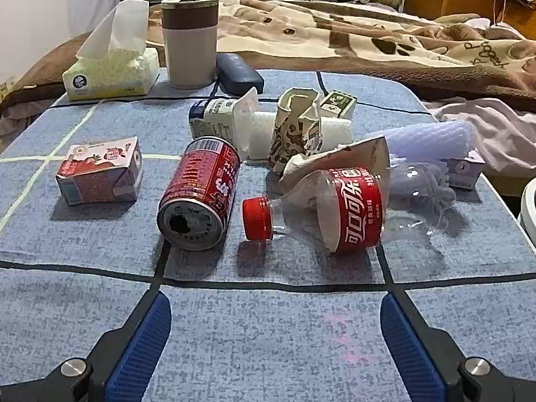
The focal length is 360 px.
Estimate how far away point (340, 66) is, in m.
0.76
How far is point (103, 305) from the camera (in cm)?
20.8
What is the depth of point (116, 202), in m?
0.29
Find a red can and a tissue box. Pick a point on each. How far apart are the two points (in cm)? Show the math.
Red can: pixel (196, 203), depth ≈ 23.2 cm
Tissue box: pixel (102, 171), depth ≈ 27.1 cm
Difference across the image ≈ 9.5 cm
Depth difference = 27.1 − 23.2 = 3.9 cm
Total distance = √(difference across the image² + depth difference²) = √(9.5² + 3.9²) = 10.3 cm
